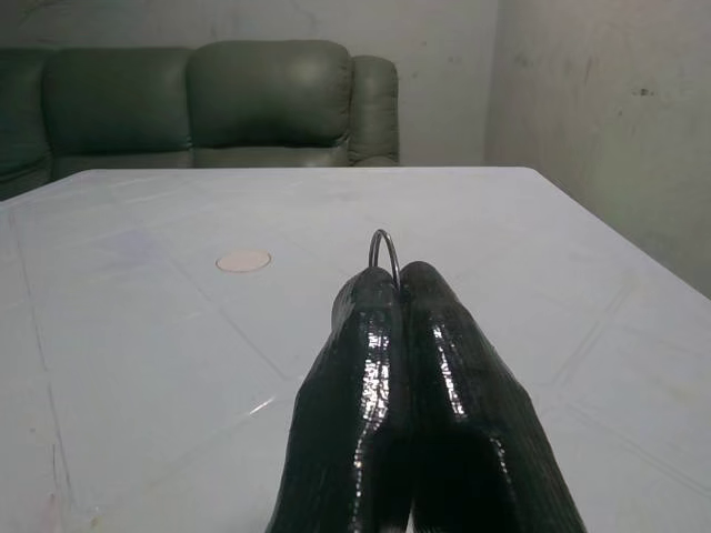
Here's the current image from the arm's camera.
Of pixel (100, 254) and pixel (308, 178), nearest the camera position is pixel (100, 254).
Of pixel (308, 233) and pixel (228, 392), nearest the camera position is pixel (228, 392).
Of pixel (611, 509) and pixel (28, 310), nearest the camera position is pixel (611, 509).
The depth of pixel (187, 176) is 819 mm.
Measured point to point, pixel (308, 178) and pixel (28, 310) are 524 mm apart.
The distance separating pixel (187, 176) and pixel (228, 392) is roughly 662 mm.
